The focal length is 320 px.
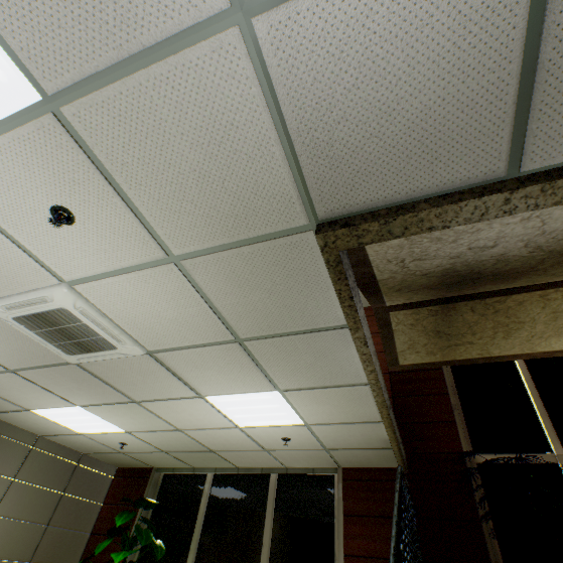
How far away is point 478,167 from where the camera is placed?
1.55 metres

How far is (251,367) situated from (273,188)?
1990 mm

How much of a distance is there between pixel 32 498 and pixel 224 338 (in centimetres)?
556

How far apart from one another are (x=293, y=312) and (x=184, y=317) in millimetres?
925

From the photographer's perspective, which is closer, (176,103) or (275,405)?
(176,103)

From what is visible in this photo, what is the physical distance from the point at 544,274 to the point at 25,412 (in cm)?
735

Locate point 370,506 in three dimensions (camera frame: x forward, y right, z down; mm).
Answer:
(4909, 1407, 3567)

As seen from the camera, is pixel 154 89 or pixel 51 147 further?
pixel 51 147

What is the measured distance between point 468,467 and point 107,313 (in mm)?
4974

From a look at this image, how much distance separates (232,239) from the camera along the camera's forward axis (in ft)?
6.70

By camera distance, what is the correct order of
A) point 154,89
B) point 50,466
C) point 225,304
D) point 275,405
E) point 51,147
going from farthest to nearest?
1. point 50,466
2. point 275,405
3. point 225,304
4. point 51,147
5. point 154,89

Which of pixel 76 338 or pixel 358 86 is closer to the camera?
pixel 358 86

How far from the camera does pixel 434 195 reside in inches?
66.8

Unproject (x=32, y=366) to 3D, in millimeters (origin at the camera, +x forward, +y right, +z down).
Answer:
(3689, -2805, 966)

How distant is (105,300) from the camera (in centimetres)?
265

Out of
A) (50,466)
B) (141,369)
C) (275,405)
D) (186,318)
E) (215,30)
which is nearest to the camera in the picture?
(215,30)

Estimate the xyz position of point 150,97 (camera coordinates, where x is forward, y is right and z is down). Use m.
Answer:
(1.51, -0.59, -0.82)

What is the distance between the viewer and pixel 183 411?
4.24m

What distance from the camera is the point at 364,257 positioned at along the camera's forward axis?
8.18 ft

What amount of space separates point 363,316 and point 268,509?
4.84 meters

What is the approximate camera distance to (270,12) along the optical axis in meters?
1.25

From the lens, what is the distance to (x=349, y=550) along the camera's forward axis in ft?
15.2

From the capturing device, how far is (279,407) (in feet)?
12.6
